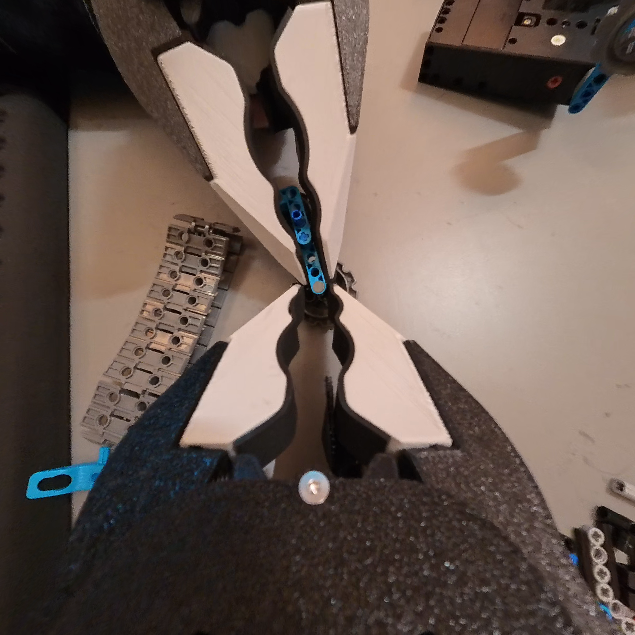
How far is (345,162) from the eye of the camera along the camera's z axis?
113mm

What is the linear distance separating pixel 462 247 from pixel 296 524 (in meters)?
0.178

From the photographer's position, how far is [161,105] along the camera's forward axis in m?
0.097

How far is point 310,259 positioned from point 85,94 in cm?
23.5

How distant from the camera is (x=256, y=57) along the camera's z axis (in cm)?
11.1

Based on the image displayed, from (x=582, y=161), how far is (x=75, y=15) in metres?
0.328

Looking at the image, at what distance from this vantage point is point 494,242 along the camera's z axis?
6.77 inches

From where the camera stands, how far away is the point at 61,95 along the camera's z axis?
0.199 meters

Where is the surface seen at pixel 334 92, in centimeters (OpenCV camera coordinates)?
(0.7, -8.7, 10.3)

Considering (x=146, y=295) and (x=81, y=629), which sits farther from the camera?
(x=146, y=295)

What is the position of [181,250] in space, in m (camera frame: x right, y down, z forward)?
(-0.080, -0.039, 0.157)

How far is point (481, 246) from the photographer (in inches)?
6.76

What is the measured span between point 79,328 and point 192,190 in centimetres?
11.6

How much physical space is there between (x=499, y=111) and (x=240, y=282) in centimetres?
22.1

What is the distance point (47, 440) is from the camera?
0.474 ft

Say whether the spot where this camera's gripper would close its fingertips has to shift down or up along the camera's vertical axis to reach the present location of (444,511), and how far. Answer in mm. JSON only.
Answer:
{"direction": "down", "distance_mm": 50}

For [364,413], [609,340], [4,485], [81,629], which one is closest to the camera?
[81,629]

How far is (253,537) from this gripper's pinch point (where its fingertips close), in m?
0.120

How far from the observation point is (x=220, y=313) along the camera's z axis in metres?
0.168

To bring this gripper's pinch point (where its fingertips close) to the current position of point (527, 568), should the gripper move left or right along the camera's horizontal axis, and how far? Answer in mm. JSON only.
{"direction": "right", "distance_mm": 34}

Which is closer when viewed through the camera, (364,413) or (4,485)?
(364,413)

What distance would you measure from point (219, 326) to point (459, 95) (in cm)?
23.8

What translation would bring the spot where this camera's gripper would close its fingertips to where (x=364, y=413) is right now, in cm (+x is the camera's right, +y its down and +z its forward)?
(1.3, 4.0, -8.3)

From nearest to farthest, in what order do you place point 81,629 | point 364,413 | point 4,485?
point 81,629 → point 364,413 → point 4,485

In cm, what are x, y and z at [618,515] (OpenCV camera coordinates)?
(15.1, 9.9, 13.4)

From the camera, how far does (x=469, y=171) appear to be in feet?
0.601

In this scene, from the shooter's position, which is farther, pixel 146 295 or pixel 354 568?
pixel 146 295
